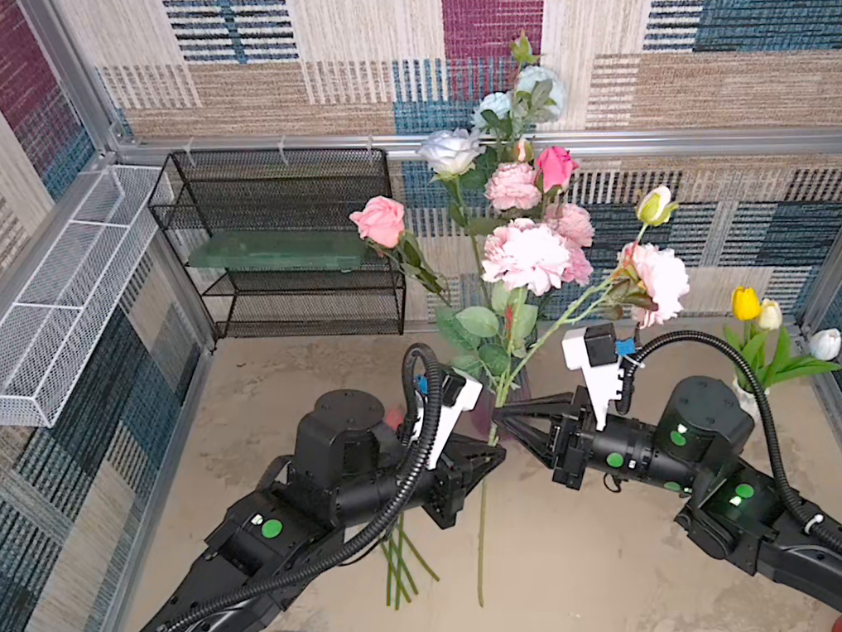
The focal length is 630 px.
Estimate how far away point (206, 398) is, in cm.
113.6
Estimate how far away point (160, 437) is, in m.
1.096
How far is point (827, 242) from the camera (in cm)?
113.9
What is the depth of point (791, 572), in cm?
52.1
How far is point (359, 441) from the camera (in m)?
0.502
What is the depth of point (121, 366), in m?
0.987
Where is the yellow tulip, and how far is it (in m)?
(746, 306), 0.833 m
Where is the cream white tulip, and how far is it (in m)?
(770, 316), 0.828 m
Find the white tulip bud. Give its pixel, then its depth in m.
(826, 343), 0.783 m
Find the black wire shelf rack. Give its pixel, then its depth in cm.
(273, 236), 108.9 cm
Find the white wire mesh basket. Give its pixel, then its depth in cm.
(81, 270), 83.2 cm
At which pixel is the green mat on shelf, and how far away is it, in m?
(237, 248), 0.995 m
